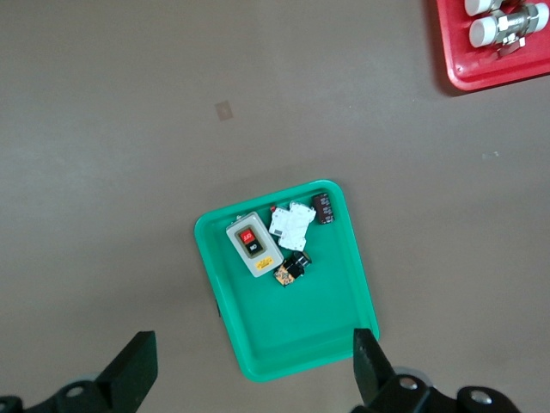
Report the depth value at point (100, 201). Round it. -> 58 cm
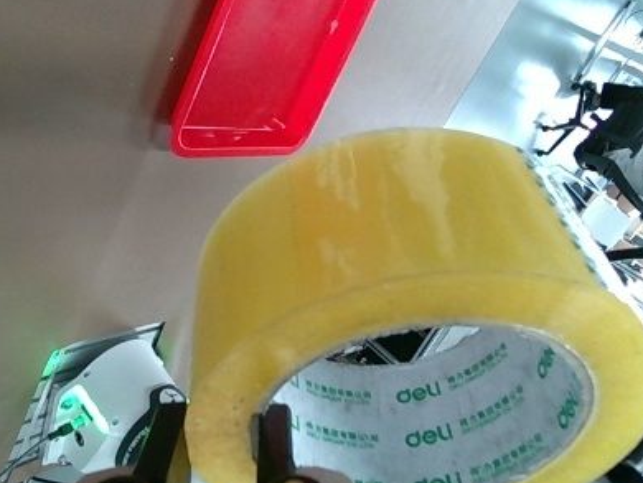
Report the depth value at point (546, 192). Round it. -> 14 cm
